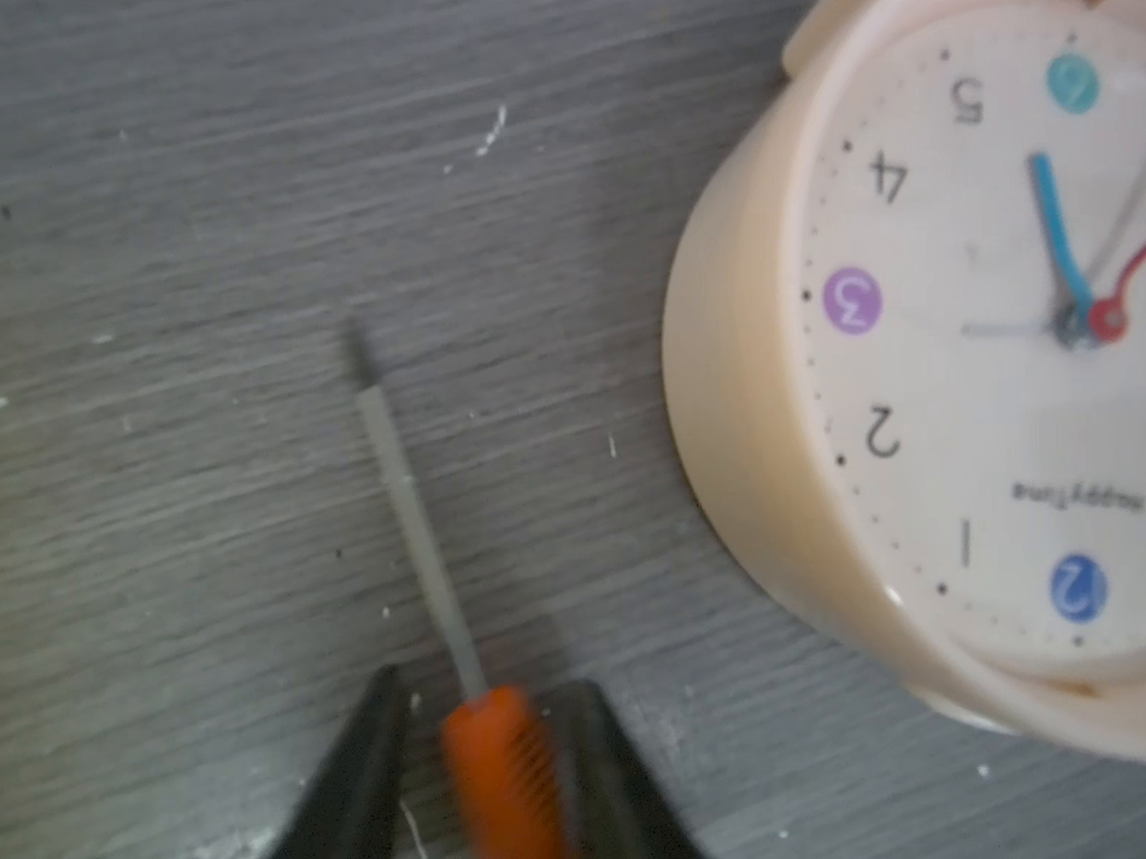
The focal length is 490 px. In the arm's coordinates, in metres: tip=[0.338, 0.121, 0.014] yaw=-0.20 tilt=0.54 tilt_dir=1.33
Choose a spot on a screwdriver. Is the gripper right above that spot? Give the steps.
Screwdriver: pixel (503, 757)
Going straight down, the gripper lands at: (497, 701)
Error right in the image ≈ 0.001 m
Error up in the image ≈ -0.006 m
Image right, in the arm's axes = (cos(yaw), sin(yaw)) = (cos(-0.20), sin(-0.20)) = (0.980, -0.199)
Image up, in the arm's axes = (-sin(yaw), cos(yaw)) = (0.199, 0.980)
Move = error right × image right + error up × image up = 0.001 × (0.980, -0.199) + (-0.006) × (0.199, 0.980) = (0.000, -0.006) m
New position = tip + move = (0.338, 0.121) + (0.000, -0.006) = (0.338, 0.115) m
Distance to move = √(0.000² + (-0.006)²) = 0.006 m
Lined up (within 0.02 m)? 0.006 < 0.02, so yes
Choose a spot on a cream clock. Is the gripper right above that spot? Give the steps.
Cream clock: pixel (967, 360)
Going straight down, the gripper lands at: (497, 701)
Error right in the image ≈ 0.077 m
Error up in the image ≈ 0.057 m
Image right, in the arm's axes = (cos(yaw), sin(yaw)) = (cos(-0.20), sin(-0.20)) = (0.980, -0.199)
Image up, in the arm's axes = (-sin(yaw), cos(yaw)) = (0.199, 0.980)
Move = error right × image right + error up × image up = 0.077 × (0.980, -0.199) + 0.057 × (0.199, 0.980) = (0.087, 0.041) m
New position = tip + move = (0.338, 0.121) + (0.087, 0.041) = (0.425, 0.162) m
Distance to move = √(0.087² + 0.041²) = 0.096 m
Lined up (within 0.02 m)? 0.096 ≥ 0.02, so no
